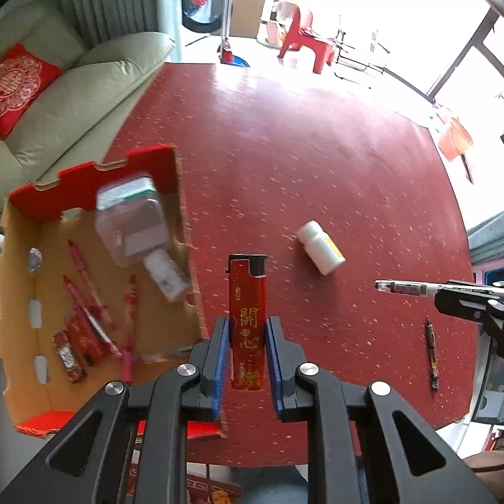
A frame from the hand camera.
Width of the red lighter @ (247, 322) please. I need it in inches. 0.7 in
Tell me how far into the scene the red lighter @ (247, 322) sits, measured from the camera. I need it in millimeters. 113 mm
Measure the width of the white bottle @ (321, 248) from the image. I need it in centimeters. 3.5 cm
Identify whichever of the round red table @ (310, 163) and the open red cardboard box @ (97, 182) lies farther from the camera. the round red table
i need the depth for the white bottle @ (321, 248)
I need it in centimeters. 27.1 cm
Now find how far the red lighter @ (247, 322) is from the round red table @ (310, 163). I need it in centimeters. 31.7 cm
